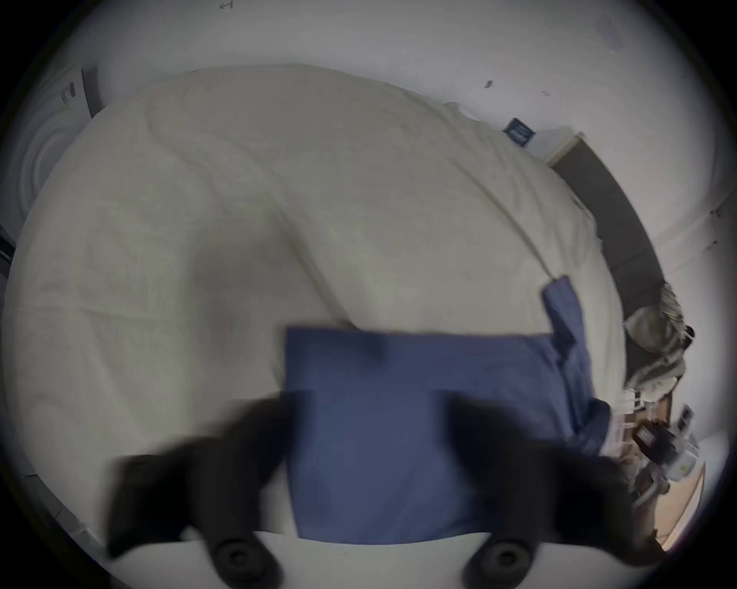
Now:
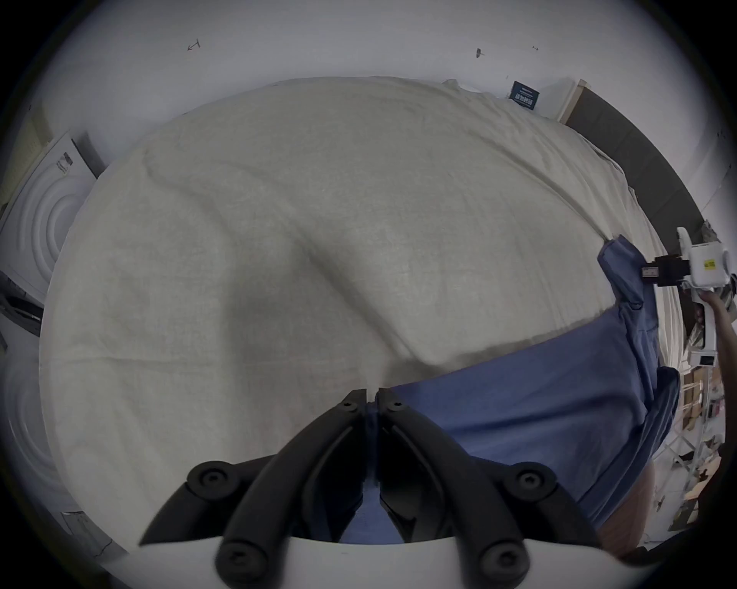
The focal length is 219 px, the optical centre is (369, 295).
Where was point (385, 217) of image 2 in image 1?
[360, 226]
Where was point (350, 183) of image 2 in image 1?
[336, 188]
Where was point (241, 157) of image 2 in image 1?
[243, 137]
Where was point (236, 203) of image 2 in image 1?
[232, 183]
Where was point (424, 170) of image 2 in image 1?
[403, 189]
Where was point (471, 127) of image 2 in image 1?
[456, 155]
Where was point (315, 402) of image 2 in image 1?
[280, 369]
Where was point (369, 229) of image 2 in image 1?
[345, 233]
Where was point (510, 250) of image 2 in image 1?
[459, 273]
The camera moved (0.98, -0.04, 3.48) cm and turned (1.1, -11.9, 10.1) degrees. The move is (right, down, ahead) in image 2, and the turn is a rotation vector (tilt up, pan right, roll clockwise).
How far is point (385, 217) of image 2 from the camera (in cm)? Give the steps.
Match in image 1: (360, 226)
Lens distortion: small
Corrected for the turn = (360, 226) rotated by (-1.1, 11.9, -10.1) degrees = (394, 229)
Shift in y = 229 - 217 = 12 px
Pixels from centre = 229 - 295 = -66 px
Depth = (focal length * move down - pixels from centre * move ahead) / shift = (219 * (-0.04) - (-66) * 3.48) / 12 = (-8.76 - (-229.68)) / 12 = 220.92 / 12 = 18.4 cm
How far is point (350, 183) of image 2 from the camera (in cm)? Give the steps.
Match in image 1: (336, 188)
Lens distortion: too large to triangulate
Estimated depth ≈ 20.0 cm
